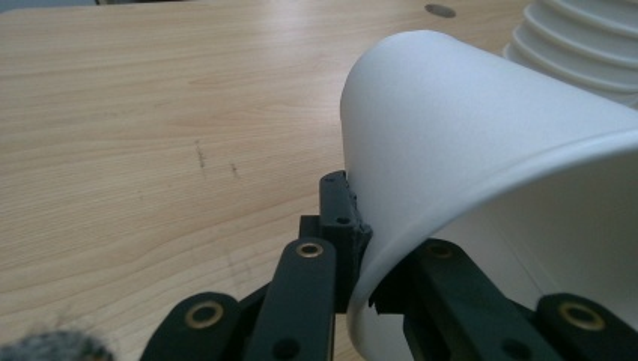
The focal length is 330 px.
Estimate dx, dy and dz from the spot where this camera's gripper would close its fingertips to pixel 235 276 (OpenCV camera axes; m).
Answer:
(-0.058, 0.047, 0.073)

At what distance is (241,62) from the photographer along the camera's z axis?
336mm

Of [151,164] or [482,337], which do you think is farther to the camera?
[151,164]

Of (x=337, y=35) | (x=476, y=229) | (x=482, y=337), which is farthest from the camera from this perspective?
(x=337, y=35)

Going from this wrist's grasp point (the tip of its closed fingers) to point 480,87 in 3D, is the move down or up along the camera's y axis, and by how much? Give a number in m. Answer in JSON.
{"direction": "up", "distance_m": 0.031}

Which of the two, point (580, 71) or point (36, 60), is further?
point (36, 60)

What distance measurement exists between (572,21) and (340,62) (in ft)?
0.715

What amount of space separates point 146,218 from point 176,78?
0.158 meters

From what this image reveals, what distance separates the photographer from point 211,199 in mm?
220

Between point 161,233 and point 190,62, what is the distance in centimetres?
20.0

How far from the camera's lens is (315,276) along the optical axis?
6.4 centimetres

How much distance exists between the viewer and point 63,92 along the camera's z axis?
10.77 inches

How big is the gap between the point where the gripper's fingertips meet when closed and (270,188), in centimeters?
12.7

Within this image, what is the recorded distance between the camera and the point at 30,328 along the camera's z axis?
0.157 metres

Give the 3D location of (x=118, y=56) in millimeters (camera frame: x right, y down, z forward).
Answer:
(-197, -122, 317)

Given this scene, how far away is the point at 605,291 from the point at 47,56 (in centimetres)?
43.0

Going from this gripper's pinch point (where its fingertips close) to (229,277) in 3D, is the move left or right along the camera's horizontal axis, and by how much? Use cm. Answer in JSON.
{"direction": "left", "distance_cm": 6.1}

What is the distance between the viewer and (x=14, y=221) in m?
0.192

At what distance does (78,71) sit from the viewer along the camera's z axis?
295 millimetres

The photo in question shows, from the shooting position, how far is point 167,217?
20.7 centimetres

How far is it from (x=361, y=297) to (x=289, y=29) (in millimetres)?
385

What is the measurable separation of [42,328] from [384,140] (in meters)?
0.186

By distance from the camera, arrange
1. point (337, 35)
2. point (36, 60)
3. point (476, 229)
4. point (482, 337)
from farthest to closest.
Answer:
point (337, 35)
point (36, 60)
point (476, 229)
point (482, 337)

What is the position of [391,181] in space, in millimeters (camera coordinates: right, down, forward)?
(18, 0, 81)

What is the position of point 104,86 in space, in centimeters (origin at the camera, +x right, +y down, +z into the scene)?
(-18.9, -8.3, 28.6)

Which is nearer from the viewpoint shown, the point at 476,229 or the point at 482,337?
the point at 482,337

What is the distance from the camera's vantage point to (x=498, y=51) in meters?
0.426
